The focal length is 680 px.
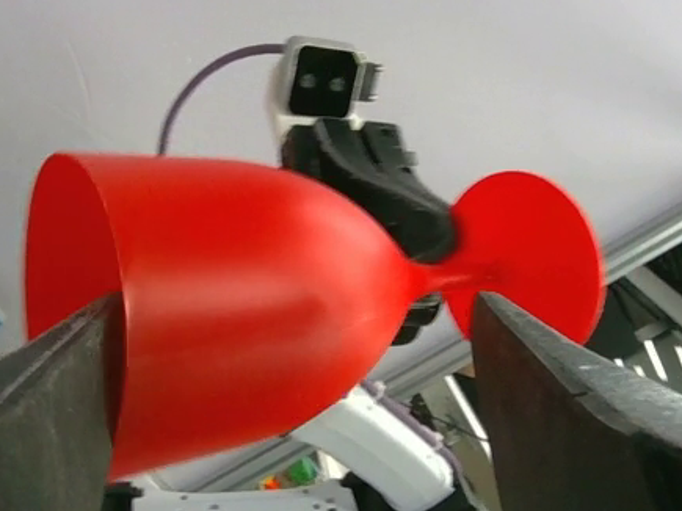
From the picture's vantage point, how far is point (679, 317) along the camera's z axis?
434.3cm

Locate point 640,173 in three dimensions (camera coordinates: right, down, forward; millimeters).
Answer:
(375, -104, 858)

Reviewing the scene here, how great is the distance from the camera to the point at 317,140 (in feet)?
1.149

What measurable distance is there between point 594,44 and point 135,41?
0.508m

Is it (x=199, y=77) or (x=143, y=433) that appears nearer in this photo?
(x=143, y=433)

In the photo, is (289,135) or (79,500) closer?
(79,500)

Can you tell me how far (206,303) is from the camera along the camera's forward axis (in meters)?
0.146

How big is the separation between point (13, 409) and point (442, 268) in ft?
0.609

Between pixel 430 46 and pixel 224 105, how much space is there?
0.233m

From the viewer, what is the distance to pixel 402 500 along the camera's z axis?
1.912ft

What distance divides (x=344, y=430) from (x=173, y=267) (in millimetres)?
392

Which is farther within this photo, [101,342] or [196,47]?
[196,47]

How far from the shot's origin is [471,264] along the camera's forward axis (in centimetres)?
26.0

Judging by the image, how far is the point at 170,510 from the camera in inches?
22.25

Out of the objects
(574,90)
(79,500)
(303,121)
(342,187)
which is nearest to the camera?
(79,500)

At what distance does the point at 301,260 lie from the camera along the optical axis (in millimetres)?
162

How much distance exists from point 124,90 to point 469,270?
21.33 inches

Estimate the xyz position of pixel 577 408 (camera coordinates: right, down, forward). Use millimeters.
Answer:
(31, 20, 91)

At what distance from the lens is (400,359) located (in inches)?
35.75

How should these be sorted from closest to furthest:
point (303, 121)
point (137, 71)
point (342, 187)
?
point (342, 187) → point (303, 121) → point (137, 71)

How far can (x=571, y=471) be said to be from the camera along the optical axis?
9.5 centimetres

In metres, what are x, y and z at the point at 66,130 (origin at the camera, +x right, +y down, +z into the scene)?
(-0.290, -0.132, 0.697)

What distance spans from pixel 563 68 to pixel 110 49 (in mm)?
501
